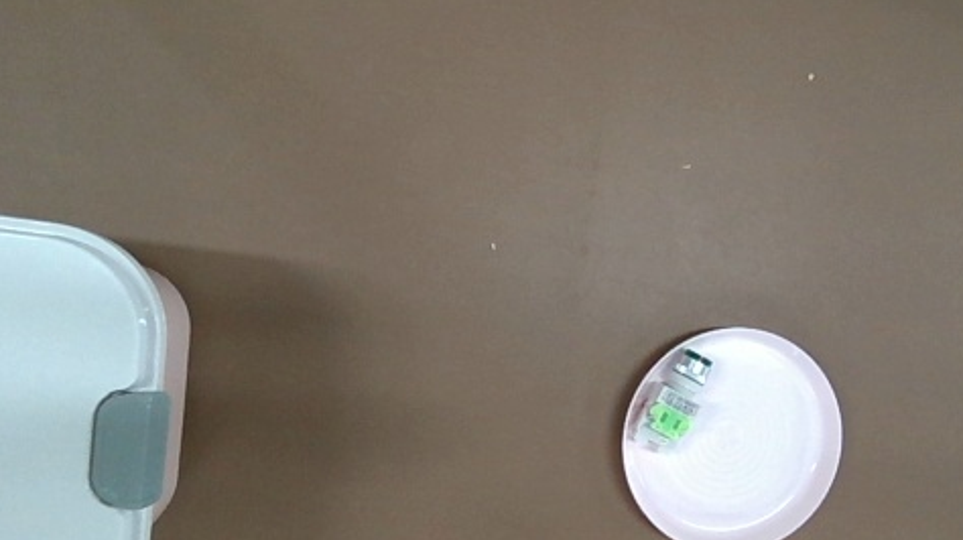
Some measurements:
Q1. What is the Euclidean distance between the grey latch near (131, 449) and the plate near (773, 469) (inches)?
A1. 18.6 in

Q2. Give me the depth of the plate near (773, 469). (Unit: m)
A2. 0.657 m

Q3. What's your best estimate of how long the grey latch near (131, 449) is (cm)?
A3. 6.6 cm

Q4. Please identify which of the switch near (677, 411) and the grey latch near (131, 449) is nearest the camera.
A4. the grey latch

